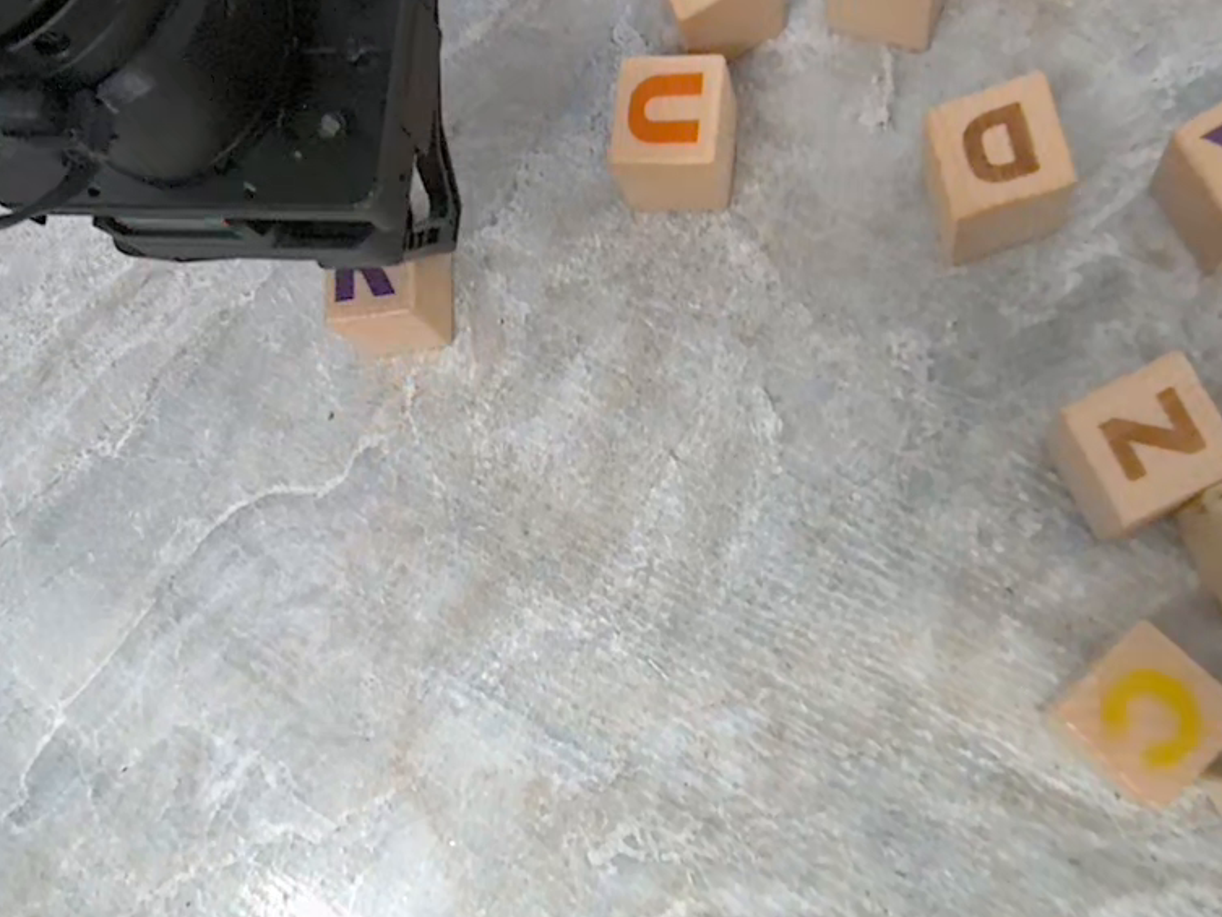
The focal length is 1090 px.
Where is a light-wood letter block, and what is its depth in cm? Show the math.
Pixel: (1151, 711)
Edge pixels: (1102, 767), (1200, 666)
Size in the image = √((1200 − 1102)² + (767 − 666)²) = 141 px
Real size ≈ 3.0 cm
Depth = focal length × real size ÷ size in the image = 1090 × 3.0 ÷ 141 = 23.2 cm
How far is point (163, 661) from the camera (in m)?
0.349
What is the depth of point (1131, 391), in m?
0.256
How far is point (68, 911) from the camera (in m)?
0.345
